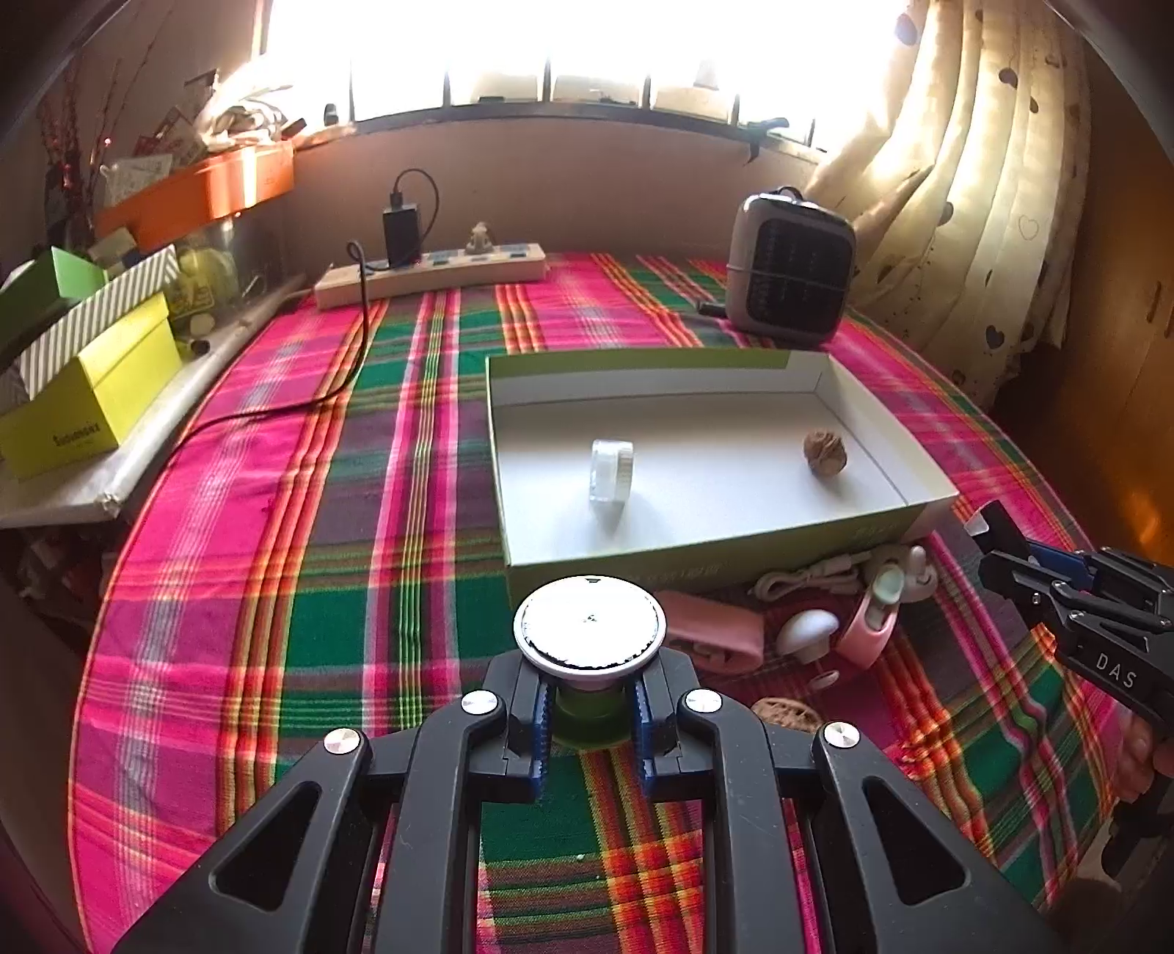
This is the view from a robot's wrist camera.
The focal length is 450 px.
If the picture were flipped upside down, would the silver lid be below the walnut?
no
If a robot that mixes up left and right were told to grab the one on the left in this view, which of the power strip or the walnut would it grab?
the walnut
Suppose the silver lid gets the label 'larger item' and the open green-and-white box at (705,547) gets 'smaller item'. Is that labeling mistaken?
yes
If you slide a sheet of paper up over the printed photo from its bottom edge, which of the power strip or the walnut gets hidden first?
the walnut
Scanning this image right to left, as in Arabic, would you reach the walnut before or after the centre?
before
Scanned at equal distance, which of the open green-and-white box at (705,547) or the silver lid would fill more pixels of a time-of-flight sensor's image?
the open green-and-white box
